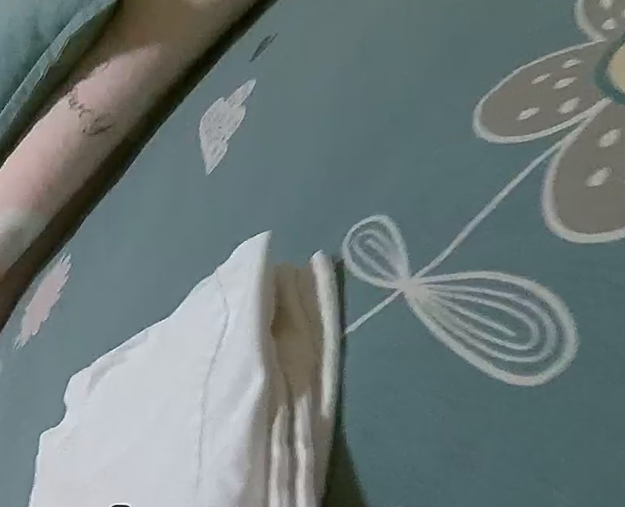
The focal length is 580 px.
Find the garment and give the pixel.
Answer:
(202, 395)

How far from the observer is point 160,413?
0.224 metres

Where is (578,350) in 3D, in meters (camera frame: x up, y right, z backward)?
(-0.022, 0.068, -0.137)

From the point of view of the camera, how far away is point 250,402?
18.4cm

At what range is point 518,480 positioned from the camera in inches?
5.03

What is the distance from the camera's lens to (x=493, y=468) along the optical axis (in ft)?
0.443

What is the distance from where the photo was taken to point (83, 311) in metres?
0.503

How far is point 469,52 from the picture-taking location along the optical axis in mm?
261

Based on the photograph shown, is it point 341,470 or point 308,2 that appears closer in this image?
point 341,470

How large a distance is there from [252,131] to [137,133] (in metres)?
0.367

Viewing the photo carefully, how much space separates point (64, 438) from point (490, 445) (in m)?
0.230

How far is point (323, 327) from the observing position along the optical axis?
0.706 ft

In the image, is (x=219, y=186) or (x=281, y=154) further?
(x=219, y=186)

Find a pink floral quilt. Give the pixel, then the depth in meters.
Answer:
(29, 191), 0.719 meters

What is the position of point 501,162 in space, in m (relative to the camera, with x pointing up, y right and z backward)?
(0.035, 0.067, -0.202)

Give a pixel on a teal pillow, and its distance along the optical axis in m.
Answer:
[5,58], 0.642 m

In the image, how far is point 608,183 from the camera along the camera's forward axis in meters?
0.160

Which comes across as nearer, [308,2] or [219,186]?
[219,186]

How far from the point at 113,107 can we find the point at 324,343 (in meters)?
0.563
